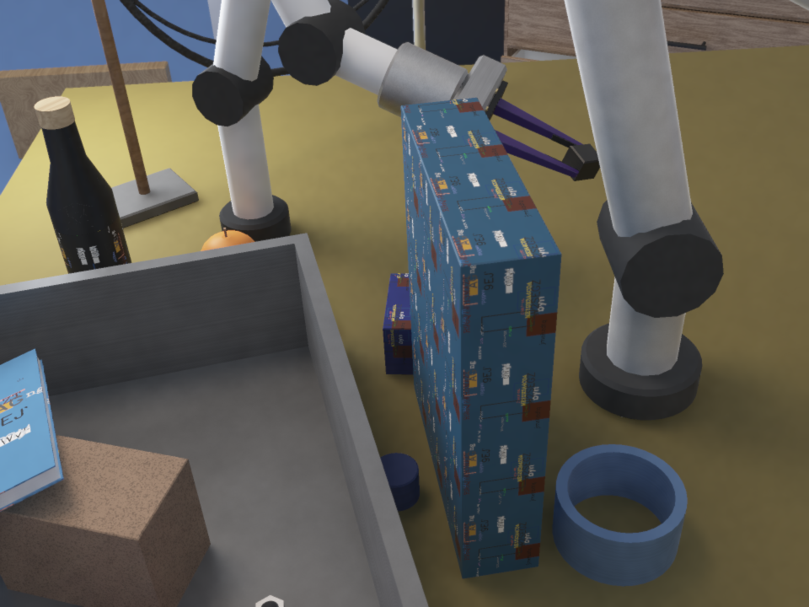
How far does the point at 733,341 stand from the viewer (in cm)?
85.6

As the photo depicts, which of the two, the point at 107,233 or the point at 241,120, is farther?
the point at 241,120

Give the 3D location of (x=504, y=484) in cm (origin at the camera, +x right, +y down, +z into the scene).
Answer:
(6.6, 12.0, 60.4)

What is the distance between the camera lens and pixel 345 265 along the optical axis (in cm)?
98.5

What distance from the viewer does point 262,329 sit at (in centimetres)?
84.8

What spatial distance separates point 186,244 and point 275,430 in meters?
0.333

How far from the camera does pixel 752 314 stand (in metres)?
0.889

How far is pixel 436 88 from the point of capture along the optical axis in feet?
2.652

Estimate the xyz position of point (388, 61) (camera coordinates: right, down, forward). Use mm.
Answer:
(-15, -217, 820)

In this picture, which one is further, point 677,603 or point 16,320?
point 16,320

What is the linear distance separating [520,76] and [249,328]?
0.709m

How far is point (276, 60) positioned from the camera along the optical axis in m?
3.148

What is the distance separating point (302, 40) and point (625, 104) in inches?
12.76

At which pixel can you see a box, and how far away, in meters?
[479, 330], 0.523 meters

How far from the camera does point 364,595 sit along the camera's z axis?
64.7cm

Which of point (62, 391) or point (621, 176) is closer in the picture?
point (621, 176)

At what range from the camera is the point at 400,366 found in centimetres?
83.2

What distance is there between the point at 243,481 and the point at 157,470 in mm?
123

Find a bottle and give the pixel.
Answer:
(78, 195)
